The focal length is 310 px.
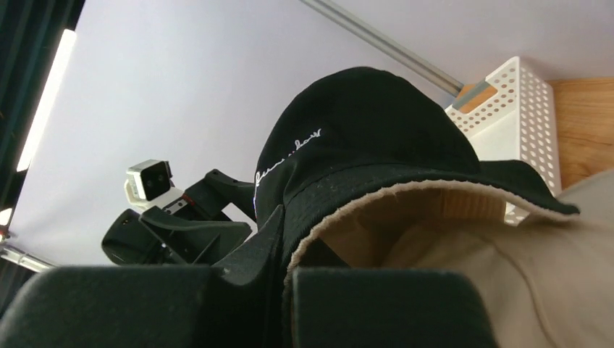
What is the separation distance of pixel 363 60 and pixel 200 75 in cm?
42.7

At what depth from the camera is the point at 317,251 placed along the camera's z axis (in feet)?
0.29

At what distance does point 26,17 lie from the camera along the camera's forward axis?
2.00m

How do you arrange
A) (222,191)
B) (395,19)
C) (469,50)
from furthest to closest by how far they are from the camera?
(395,19), (469,50), (222,191)

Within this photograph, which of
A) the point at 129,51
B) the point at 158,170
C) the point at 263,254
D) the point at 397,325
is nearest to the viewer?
the point at 397,325

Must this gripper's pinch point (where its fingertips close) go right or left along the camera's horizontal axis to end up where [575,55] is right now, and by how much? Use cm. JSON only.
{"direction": "right", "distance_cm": 37.3}

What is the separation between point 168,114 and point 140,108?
7.6 centimetres

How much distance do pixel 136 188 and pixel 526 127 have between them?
0.51m

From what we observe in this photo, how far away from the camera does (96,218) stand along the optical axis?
90.5 cm

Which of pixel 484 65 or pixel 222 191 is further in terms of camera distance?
pixel 484 65

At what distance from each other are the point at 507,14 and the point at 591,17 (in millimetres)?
96

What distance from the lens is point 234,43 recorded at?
0.79 m

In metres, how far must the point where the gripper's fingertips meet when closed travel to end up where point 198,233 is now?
0.21

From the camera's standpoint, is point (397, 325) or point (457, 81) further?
point (457, 81)

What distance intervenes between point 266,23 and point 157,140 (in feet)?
1.40

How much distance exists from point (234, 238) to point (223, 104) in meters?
0.59

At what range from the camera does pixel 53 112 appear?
0.83 m

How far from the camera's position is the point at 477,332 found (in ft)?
0.10

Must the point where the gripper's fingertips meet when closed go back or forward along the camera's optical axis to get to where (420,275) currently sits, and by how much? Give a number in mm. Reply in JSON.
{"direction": "back", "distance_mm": 115}

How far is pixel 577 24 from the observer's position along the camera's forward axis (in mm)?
359

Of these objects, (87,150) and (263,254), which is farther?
(87,150)

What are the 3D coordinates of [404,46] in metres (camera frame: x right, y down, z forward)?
(0.252, -0.314, 0.776)

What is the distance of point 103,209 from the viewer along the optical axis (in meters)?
0.90

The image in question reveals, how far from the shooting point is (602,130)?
392mm

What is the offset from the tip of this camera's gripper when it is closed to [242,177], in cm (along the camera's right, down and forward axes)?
(-16.6, -0.5, 72.9)

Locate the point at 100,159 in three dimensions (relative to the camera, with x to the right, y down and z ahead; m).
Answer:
(-0.569, -0.036, 0.861)

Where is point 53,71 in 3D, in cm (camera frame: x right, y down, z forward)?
(-182.2, -73.4, 224.4)
